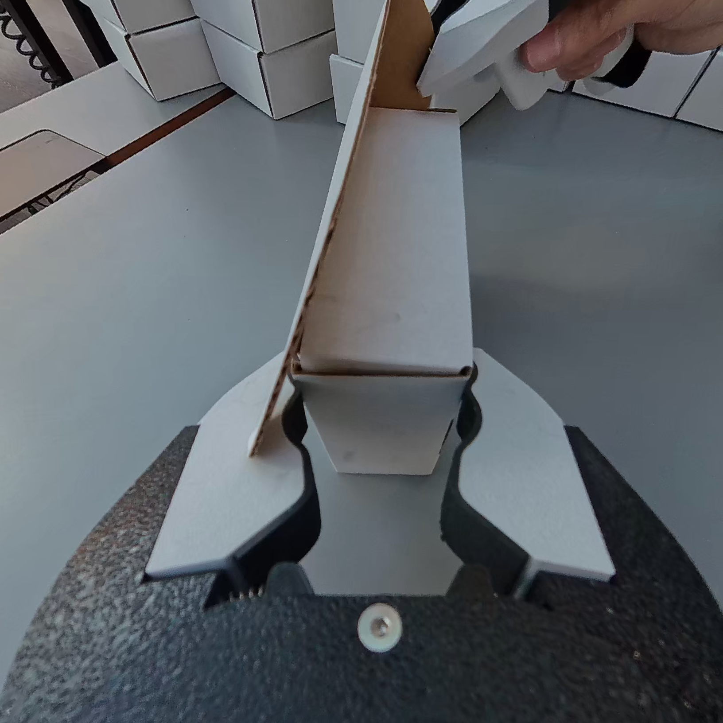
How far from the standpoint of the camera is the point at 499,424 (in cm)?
8.7

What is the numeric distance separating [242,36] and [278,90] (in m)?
0.045

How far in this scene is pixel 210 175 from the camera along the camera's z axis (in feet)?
1.126

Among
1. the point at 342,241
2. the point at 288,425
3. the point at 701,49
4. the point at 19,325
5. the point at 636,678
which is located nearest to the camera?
the point at 636,678

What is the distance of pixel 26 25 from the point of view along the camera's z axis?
137.0cm

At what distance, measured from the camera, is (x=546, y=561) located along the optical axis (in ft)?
0.186

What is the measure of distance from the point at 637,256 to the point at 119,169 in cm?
45.0

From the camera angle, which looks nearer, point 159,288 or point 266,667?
point 266,667

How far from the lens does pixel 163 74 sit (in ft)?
1.321

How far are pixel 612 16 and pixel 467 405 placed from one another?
0.596ft

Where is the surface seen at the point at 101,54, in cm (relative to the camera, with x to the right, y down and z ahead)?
(-99.2, -117.3, 152.5)

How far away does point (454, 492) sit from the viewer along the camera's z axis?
70 millimetres

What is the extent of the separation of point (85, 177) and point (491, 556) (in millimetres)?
452

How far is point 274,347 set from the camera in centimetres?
23.8

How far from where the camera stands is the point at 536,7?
14.3cm

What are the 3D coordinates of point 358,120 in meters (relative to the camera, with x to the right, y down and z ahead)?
(0.000, -0.089, 0.139)

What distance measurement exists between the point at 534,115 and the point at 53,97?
51.8cm

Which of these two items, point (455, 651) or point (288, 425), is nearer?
point (455, 651)

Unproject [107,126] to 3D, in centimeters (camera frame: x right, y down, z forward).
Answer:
(-25.4, -23.4, 39.4)

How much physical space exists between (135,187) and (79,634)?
14.82 inches

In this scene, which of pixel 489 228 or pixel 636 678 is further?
pixel 489 228

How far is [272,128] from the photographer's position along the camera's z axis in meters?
0.383

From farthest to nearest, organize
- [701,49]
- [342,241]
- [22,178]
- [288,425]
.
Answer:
[22,178] → [701,49] → [342,241] → [288,425]
